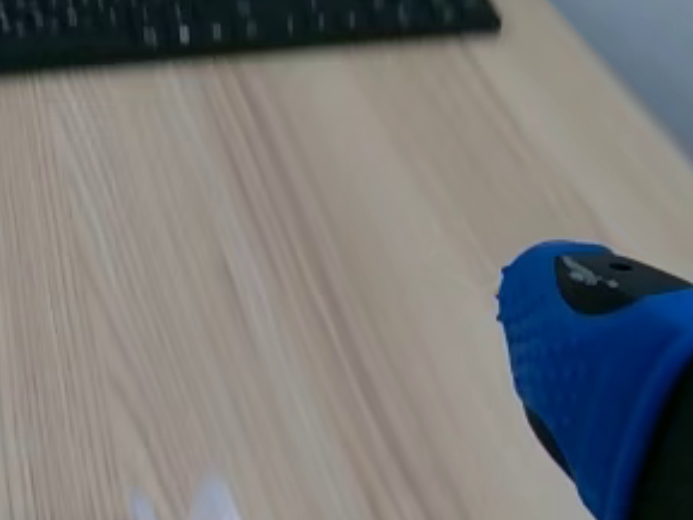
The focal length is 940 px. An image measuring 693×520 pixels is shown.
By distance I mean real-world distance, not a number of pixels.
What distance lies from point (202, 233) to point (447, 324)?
11.8 centimetres

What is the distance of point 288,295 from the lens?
0.415 m

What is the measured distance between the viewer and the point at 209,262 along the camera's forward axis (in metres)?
0.422

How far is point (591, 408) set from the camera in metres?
0.103

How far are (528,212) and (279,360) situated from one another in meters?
0.154

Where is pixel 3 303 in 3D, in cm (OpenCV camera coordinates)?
(-14.7, 1.9, 38.9)

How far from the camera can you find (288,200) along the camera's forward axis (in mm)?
456

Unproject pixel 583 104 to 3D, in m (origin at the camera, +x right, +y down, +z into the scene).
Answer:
(0.128, -0.086, 0.537)

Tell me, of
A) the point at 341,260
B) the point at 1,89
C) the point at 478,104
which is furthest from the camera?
the point at 478,104

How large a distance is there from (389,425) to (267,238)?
0.110m

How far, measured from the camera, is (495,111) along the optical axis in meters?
0.522

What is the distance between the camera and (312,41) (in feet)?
1.768

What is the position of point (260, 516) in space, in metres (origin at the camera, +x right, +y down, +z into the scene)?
(-0.032, 0.093, 0.342)

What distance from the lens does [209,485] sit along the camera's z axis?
1.137 ft

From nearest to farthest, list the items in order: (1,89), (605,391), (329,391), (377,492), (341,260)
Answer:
(605,391) < (377,492) < (329,391) < (341,260) < (1,89)

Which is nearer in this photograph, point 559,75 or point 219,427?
point 219,427

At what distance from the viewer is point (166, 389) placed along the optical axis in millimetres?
372

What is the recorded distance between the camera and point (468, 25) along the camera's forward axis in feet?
1.845

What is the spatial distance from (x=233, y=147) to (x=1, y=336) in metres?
0.159

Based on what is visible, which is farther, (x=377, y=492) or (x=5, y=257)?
(x=5, y=257)

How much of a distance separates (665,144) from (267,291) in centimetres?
23.9

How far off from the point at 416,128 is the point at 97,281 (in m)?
0.193

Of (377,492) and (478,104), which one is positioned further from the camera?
(478,104)
